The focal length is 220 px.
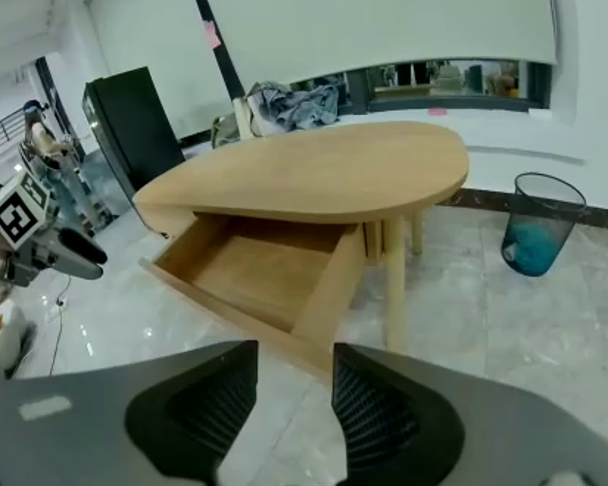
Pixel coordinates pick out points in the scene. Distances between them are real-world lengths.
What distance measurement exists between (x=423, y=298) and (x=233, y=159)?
694 mm

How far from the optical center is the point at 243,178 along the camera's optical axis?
1.404 feet

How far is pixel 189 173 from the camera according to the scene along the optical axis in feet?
2.088

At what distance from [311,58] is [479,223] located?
111.2 cm

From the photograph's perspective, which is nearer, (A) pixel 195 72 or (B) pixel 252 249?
(B) pixel 252 249

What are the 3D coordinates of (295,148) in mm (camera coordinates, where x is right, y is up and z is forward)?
(-21, 238, 527)

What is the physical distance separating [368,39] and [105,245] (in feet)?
7.937

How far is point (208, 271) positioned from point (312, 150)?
0.337 m

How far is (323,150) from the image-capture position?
0.453 meters

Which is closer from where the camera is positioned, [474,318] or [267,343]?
[267,343]

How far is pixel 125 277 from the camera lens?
108.5 centimetres

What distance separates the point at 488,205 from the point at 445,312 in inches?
23.42

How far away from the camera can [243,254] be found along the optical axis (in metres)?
0.405

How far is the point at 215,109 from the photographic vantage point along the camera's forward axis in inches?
55.07

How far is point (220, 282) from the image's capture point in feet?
1.220

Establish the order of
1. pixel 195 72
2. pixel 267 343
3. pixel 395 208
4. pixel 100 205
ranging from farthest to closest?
pixel 100 205, pixel 195 72, pixel 395 208, pixel 267 343

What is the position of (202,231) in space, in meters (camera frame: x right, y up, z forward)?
(-0.213, 0.022, 0.438)

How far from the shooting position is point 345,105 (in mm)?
1121

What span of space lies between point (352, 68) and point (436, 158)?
2.958 feet

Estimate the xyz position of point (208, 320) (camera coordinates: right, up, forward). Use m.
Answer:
(-0.337, -0.276, 0.727)

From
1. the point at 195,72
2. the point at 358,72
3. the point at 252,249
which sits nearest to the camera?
the point at 252,249

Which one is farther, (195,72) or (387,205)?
(195,72)

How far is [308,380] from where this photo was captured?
50.9 cm
